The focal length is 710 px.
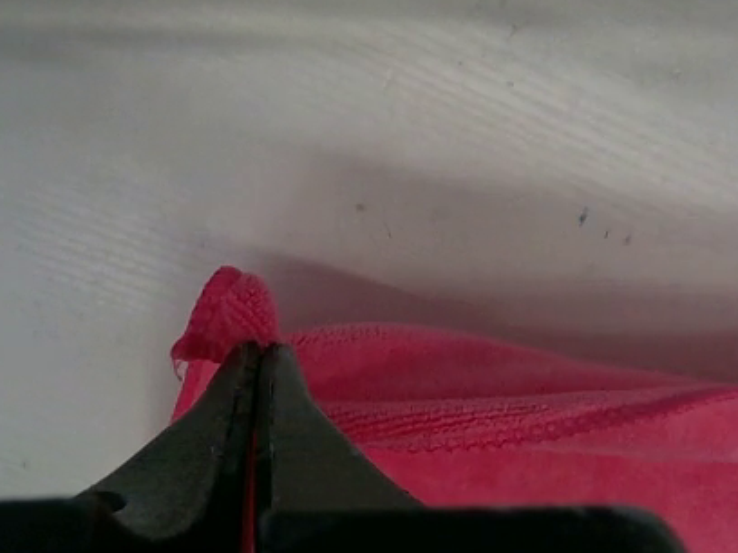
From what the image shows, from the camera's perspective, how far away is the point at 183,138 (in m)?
0.23

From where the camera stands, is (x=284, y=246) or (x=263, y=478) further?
(x=284, y=246)

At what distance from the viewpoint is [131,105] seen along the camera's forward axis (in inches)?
8.89

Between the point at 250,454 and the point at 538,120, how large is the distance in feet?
0.60

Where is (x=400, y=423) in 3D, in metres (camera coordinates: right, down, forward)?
(0.011, 0.054, 0.263)

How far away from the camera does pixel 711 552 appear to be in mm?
292

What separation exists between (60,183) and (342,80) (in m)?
0.10

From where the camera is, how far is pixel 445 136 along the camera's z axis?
0.784 feet

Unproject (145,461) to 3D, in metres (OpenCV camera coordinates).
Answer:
(-0.028, 0.023, 0.086)

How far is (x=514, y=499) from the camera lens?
0.917ft

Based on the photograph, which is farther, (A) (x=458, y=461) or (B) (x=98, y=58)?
(A) (x=458, y=461)

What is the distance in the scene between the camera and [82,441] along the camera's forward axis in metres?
0.26

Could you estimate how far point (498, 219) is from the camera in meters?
0.25

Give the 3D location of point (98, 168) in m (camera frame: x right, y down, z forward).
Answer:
(-0.092, -0.036, 0.230)

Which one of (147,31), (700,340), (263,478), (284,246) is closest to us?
(263,478)

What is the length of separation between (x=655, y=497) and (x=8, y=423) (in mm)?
246

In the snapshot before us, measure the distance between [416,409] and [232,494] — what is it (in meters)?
0.19

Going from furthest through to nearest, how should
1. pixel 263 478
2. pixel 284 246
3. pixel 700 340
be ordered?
pixel 700 340 → pixel 284 246 → pixel 263 478

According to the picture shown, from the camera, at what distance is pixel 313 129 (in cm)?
23.4

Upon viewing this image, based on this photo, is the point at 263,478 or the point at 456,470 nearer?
the point at 263,478

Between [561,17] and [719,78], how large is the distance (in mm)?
58

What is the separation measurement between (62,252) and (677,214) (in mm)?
215

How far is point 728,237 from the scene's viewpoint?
259 mm
